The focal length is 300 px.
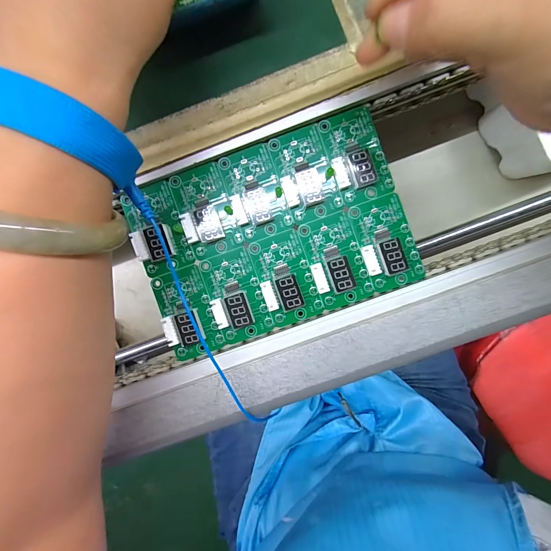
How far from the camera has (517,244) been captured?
0.683 ft

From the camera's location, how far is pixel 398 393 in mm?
327

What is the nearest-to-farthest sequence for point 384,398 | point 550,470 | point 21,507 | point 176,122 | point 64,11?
1. point 64,11
2. point 21,507
3. point 176,122
4. point 384,398
5. point 550,470

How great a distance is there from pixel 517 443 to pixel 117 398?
631 millimetres

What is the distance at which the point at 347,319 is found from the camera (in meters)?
0.205

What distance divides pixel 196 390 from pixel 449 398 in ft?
1.076

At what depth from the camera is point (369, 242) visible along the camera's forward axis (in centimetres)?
20.8

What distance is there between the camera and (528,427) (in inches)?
19.79

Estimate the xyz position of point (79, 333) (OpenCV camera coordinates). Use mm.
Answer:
(-93, 28, 143)

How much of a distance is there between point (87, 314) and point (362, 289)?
0.539 ft

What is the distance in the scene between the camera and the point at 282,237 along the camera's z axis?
8.27 inches

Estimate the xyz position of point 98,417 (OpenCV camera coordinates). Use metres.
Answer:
(-0.092, 0.074, 0.157)

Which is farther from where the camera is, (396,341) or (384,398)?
(384,398)

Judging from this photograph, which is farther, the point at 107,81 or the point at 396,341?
the point at 396,341

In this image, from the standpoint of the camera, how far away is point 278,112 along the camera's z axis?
0.653 feet

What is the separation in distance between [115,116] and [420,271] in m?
0.196

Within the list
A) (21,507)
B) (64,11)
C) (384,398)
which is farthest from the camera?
(384,398)

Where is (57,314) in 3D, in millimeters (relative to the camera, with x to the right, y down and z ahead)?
(-95, 17, 132)

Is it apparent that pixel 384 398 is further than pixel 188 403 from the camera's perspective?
Yes

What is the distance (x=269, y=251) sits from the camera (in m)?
0.211

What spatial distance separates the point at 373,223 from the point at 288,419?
25.9cm

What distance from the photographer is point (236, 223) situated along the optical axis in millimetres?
209

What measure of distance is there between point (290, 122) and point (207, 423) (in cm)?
21.3
